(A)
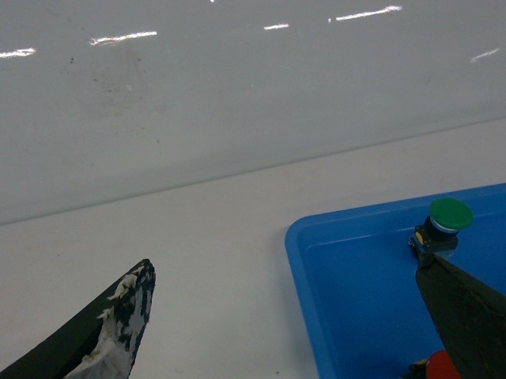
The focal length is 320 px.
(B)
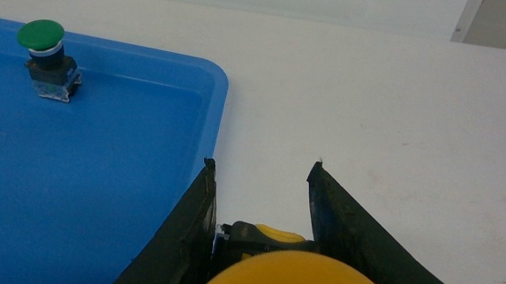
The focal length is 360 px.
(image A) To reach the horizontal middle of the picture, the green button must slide left.
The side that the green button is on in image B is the left.
